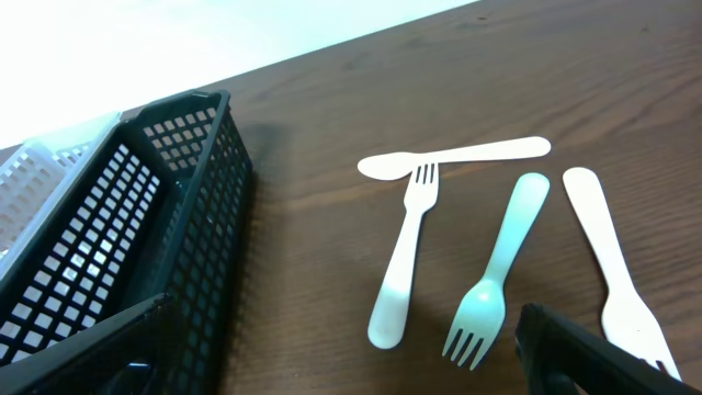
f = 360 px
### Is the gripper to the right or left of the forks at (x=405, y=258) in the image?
left

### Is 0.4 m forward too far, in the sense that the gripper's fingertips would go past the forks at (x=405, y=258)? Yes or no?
Yes

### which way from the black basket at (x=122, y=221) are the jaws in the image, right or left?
right

